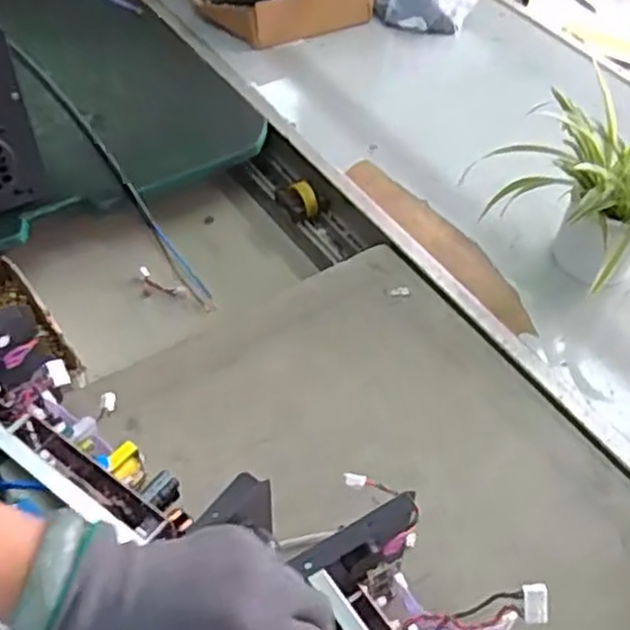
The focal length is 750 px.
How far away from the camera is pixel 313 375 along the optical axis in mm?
752

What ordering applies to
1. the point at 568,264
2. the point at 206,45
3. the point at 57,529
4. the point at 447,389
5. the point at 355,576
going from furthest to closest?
the point at 206,45, the point at 568,264, the point at 447,389, the point at 355,576, the point at 57,529

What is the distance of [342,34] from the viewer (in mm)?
1167

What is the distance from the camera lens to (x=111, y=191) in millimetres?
901

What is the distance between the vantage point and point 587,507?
0.656 metres

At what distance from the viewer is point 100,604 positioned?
0.365 meters

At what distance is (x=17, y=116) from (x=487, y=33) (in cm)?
73.4

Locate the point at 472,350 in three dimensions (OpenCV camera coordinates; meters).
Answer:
(0.163, 0.036, 0.763)

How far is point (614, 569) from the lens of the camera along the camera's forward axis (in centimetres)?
62.1

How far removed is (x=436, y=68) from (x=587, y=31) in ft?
1.345

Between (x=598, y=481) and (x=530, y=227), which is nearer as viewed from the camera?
(x=598, y=481)

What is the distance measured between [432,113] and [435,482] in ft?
2.296

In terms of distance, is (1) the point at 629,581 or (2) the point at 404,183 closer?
(1) the point at 629,581

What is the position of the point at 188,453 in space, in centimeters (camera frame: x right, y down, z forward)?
(-11.3, 12.4, 67.9)

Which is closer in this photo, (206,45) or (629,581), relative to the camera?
(629,581)

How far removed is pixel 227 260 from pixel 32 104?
318mm

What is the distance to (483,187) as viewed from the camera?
0.886 m

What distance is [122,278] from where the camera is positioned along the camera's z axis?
3.094ft

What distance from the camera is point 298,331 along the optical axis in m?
0.788

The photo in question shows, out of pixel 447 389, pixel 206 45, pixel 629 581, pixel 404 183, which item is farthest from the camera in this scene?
pixel 206 45

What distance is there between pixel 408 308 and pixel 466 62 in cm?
54.4

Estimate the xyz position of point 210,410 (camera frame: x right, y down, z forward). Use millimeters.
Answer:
(-100, 91, 720)

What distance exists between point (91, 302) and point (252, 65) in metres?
0.456
